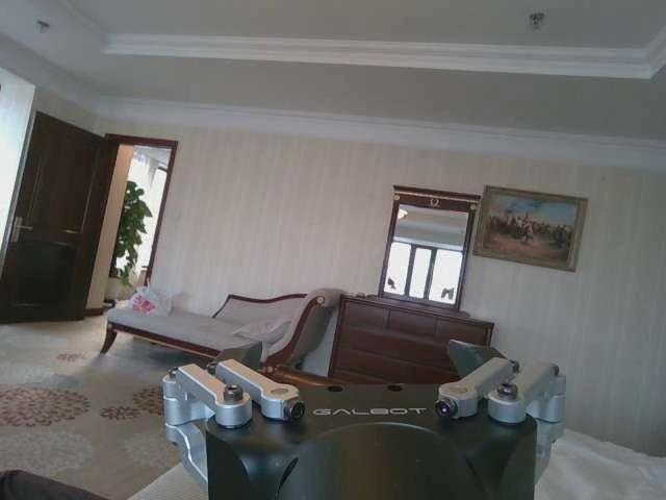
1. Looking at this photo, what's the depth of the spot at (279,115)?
13.0 feet
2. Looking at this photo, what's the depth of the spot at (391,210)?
12.0 feet
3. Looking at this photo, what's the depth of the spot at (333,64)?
9.5 feet
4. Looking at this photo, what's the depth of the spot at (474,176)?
11.6 feet
